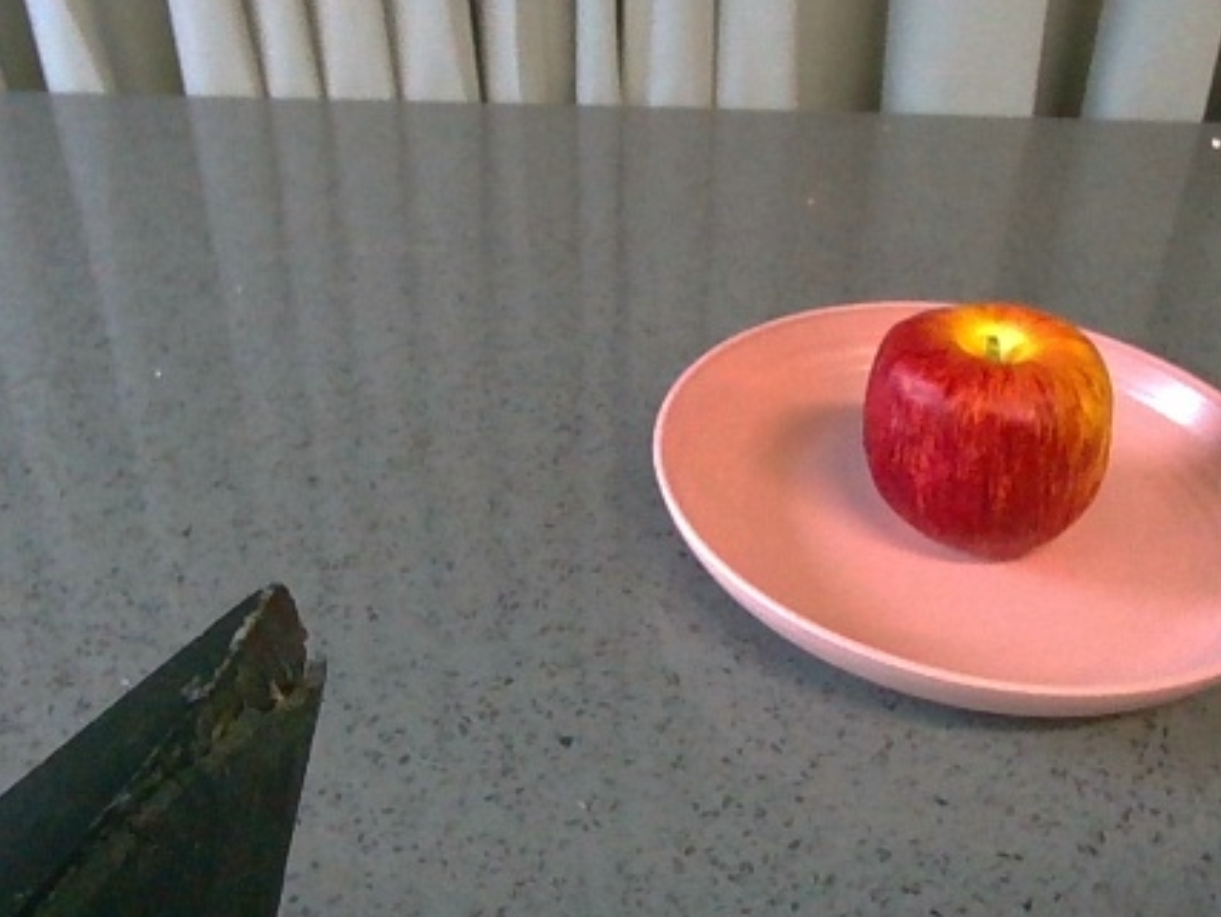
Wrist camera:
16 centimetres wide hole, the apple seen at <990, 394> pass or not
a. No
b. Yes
b. Yes

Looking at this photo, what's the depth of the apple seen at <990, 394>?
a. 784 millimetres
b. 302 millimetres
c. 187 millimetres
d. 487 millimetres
b. 302 millimetres

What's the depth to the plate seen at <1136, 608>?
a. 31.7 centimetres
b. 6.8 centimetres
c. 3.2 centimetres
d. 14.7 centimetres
a. 31.7 centimetres

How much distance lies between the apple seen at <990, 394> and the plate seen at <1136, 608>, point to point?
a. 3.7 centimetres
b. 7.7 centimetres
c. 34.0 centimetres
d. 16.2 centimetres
b. 7.7 centimetres

